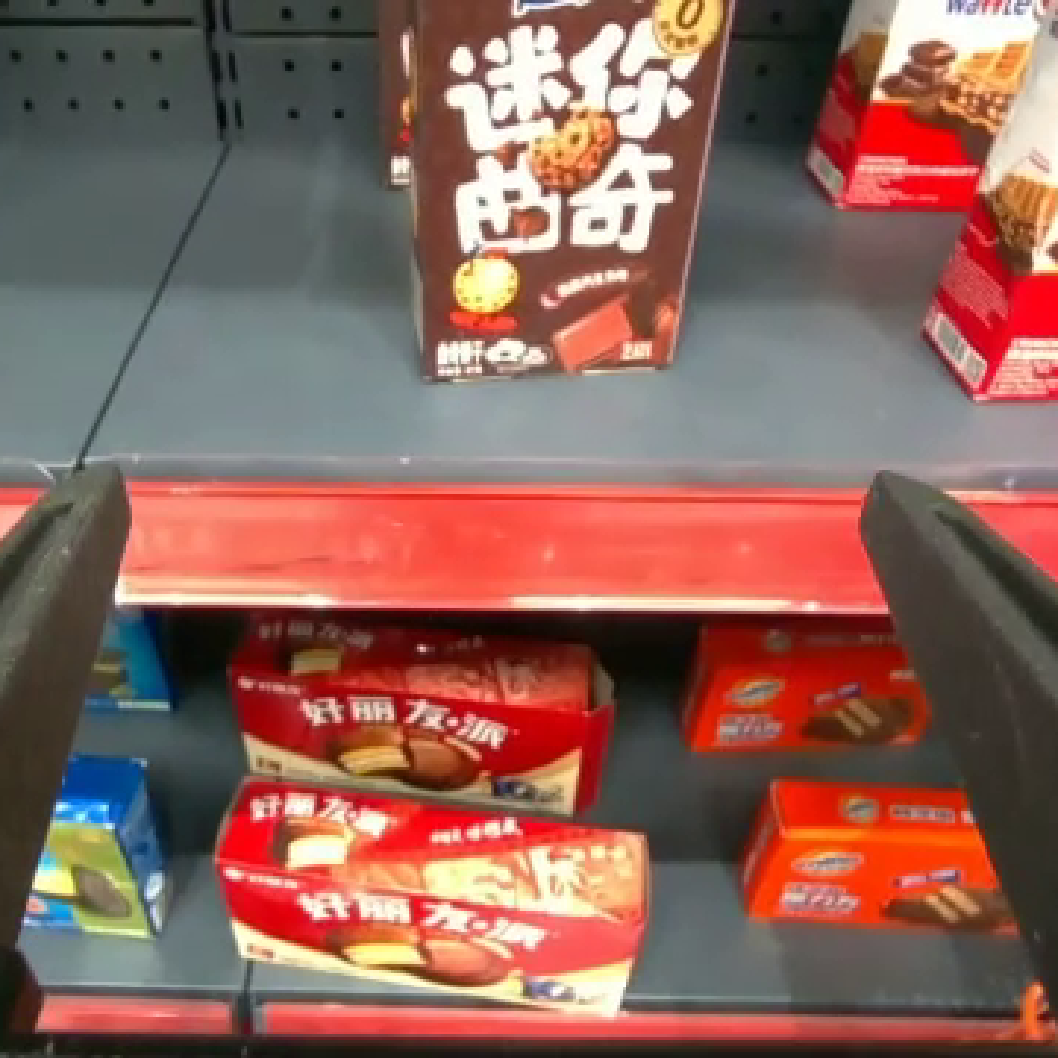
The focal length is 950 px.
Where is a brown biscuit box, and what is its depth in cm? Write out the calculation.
Pixel: (565, 86)
Edges: (415, 191), (700, 191)
Apparent span = 700 - 415 = 285 px
Real span ≈ 8.9 cm
Distance from the camera = focal length × real span / apparent span = 950 × 8.9 / 285 = 29.7 cm
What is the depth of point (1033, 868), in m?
0.089
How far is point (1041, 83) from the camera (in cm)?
28.8
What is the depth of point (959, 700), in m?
0.102
